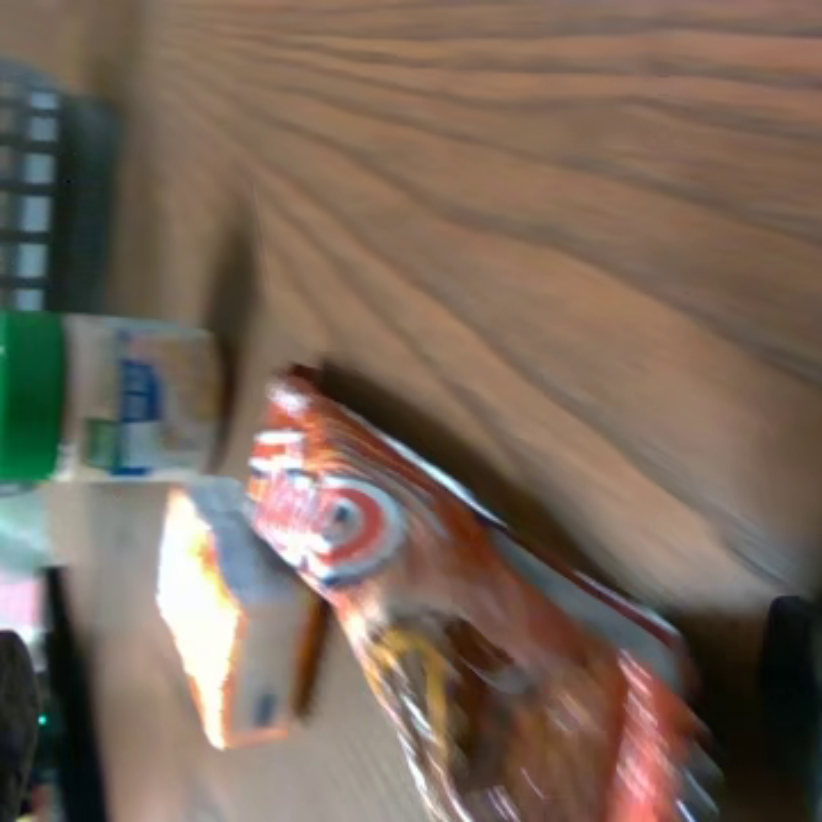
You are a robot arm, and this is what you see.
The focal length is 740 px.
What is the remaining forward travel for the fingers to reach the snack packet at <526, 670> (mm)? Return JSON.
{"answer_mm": 18}
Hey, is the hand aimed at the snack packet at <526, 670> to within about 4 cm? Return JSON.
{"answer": true}
